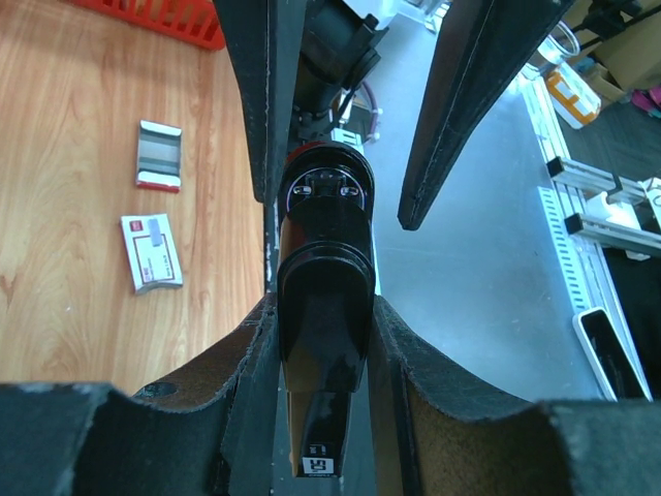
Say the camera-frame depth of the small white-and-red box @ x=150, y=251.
Looks like 378 millimeters.
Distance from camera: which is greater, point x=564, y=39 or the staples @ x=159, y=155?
Farther: point x=564, y=39
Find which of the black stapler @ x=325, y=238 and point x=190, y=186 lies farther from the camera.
Point x=190, y=186 is deeper.
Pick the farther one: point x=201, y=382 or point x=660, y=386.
Point x=660, y=386 is farther.
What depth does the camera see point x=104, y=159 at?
The camera is 403 millimeters from point x=104, y=159.
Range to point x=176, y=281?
Approximately 379 millimeters.
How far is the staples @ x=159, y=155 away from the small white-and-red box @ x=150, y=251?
About 105 millimeters.
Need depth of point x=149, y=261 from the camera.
Its depth is about 374 millimeters.
